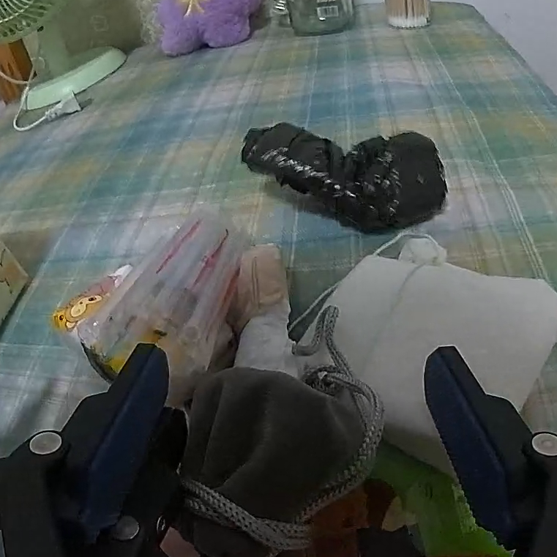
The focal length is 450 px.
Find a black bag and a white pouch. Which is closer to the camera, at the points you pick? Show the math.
Black bag: pixel (350, 173), depth ~ 21.4 cm
White pouch: pixel (453, 312), depth ~ 14.0 cm
Compare the depths: 14.0 < 21.4
Closer to the camera: white pouch
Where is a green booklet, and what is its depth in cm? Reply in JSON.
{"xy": [453, 510], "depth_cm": 10.1}
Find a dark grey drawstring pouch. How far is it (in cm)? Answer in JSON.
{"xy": [277, 437], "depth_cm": 7.4}
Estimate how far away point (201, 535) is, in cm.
7.2
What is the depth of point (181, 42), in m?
0.52
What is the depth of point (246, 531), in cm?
6.9
